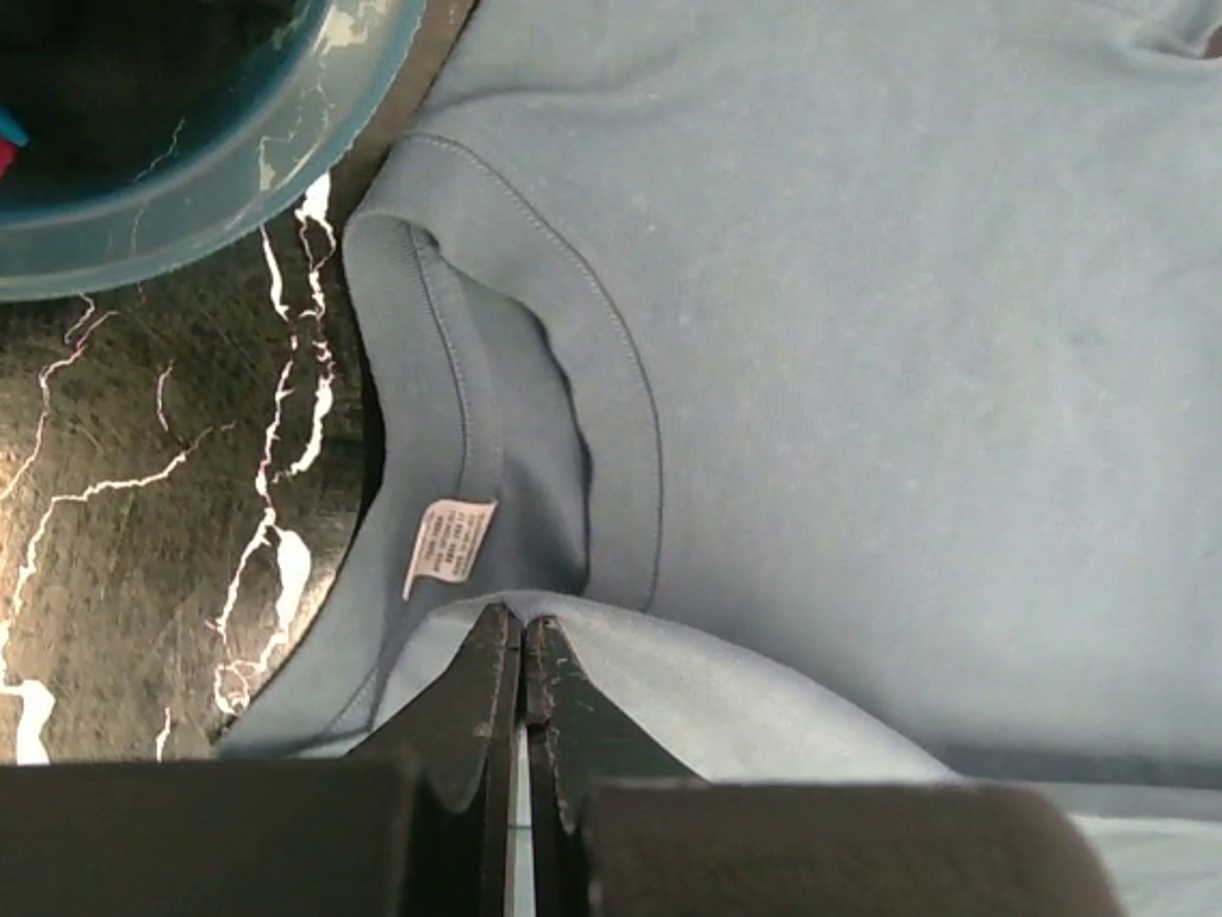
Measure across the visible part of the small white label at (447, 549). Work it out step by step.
Real size ~ 1.7 cm
Edge pixels: (418, 540), (475, 559)
Apparent size = sqrt((475 - 418)**2 + (559 - 540)**2) = 60 px
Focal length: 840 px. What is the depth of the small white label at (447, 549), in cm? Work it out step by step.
Depth = focal length * real size / apparent size = 840 * 1.7 / 60 = 23.8 cm
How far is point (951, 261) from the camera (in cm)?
29.6
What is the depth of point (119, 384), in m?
0.205
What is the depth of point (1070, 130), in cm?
30.6
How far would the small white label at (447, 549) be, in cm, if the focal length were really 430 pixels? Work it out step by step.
Depth = focal length * real size / apparent size = 430 * 1.7 / 60 = 12.2 cm
